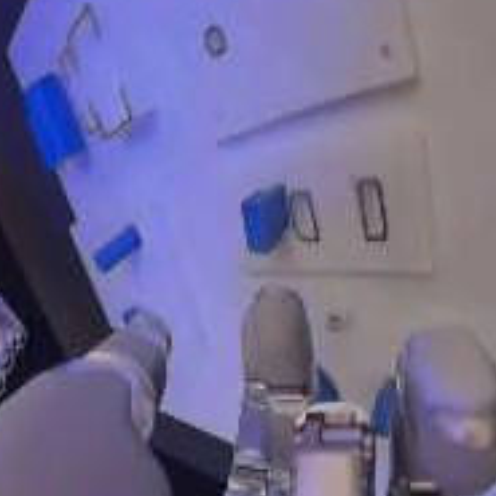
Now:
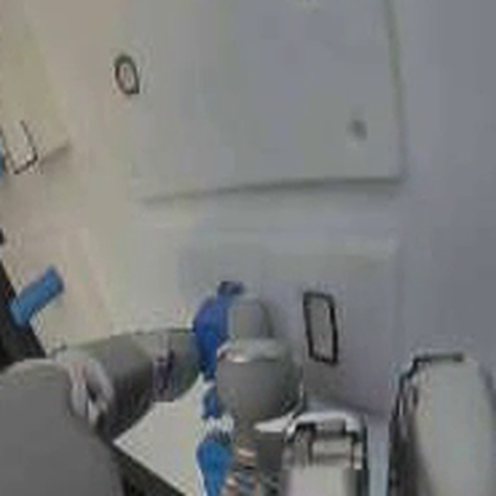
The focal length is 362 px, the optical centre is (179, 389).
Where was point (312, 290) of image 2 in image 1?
[364, 178]
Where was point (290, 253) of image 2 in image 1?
[343, 155]
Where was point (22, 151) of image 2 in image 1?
[115, 116]
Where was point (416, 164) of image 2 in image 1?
[424, 71]
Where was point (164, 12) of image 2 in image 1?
out of view
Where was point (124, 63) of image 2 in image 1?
[213, 31]
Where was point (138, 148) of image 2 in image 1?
[221, 96]
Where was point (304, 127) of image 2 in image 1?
[347, 58]
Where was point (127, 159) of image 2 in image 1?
[211, 107]
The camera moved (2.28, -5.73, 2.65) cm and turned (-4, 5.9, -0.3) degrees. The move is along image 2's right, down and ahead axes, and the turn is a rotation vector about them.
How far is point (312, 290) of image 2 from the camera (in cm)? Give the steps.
In image 1: (364, 178)
Lens distortion: too large to triangulate
Estimated depth ≈ 11.5 cm
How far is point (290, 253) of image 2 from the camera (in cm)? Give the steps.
In image 1: (343, 155)
Lens distortion: too large to triangulate
Estimated depth ≈ 11.4 cm
